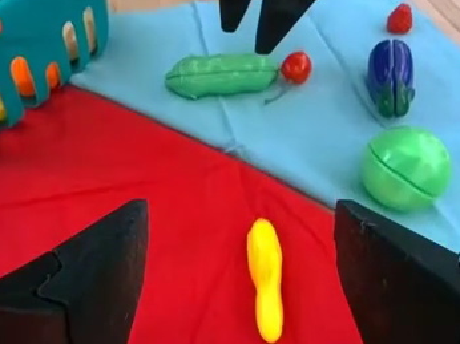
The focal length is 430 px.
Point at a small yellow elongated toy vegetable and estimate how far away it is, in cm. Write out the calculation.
Location: (262, 241)
Edges: (263, 219), (266, 340)
Size in the image = √((266 - 263)² + (340 - 219)²) = 121 px
Physical size ≈ 6.3 cm
Depth = focal length · physical size / size in the image = 430 · 6.3 / 121 = 22.4 cm
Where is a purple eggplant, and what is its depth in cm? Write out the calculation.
Location: (390, 79)
Edges: (366, 79), (412, 77)
Size in the image = √((412 - 366)² + (79 - 77)²) = 46 px
Physical size ≈ 3.2 cm
Depth = focal length · physical size / size in the image = 430 · 3.2 / 46 = 29.9 cm
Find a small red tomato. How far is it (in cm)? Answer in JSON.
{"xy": [295, 68], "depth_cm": 34.1}
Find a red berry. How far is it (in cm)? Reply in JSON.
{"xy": [399, 24], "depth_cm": 39.1}
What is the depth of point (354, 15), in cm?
42.3
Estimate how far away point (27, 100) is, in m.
0.324
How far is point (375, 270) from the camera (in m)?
0.083
